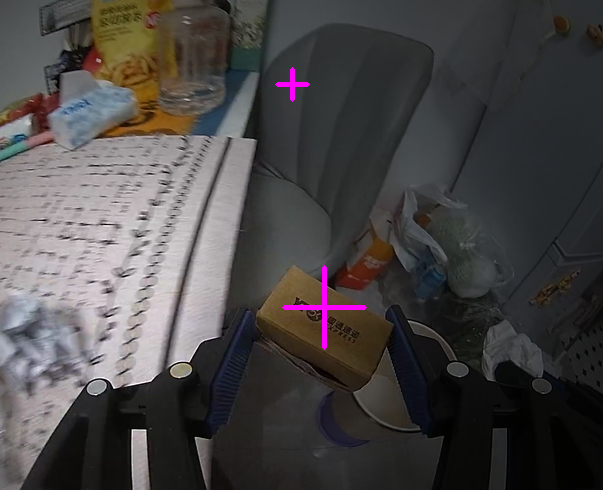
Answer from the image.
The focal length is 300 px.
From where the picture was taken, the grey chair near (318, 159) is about 0.756m away.
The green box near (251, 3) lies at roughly 0.547m from the camera.
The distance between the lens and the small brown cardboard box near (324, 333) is 0.102m.
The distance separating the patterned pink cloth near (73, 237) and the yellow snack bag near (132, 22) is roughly 0.457m.
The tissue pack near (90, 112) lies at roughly 0.338m from the camera.
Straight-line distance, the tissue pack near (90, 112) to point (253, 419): 0.856m.
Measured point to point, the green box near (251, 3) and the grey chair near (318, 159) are 0.451m apart.
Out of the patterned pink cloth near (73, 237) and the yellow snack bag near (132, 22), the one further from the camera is the yellow snack bag.
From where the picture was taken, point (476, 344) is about 0.729m away.
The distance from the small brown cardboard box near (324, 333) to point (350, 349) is 0.011m.
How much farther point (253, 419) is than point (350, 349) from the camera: 0.679m.
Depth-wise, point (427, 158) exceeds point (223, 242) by 0.705m.
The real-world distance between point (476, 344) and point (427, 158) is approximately 0.645m.
